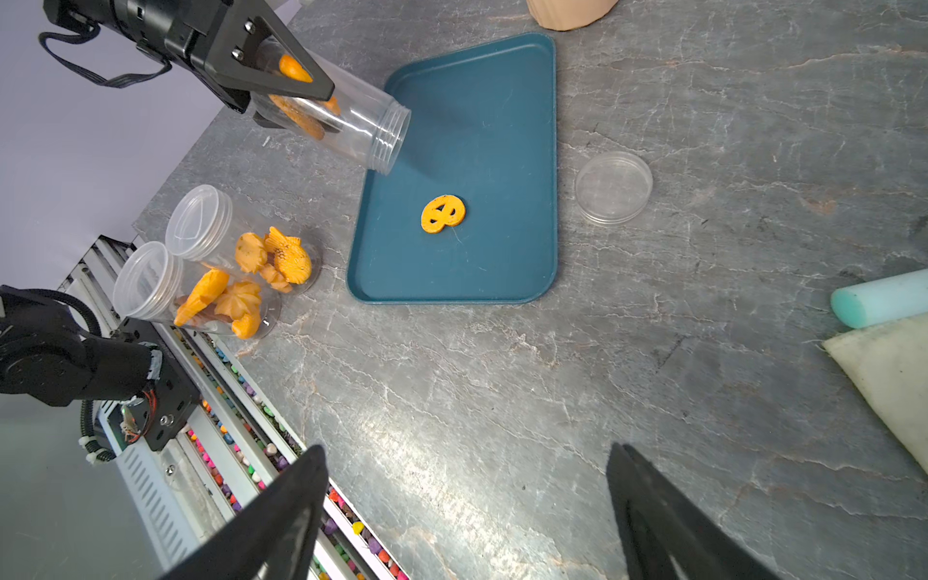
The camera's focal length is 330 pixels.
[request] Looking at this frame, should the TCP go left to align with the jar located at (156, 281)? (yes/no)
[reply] Yes.
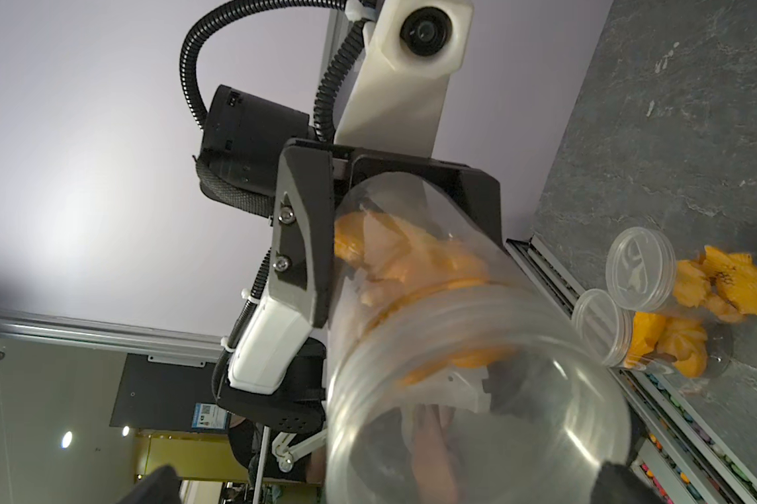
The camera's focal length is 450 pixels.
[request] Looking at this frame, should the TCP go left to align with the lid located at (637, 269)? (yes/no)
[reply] No.
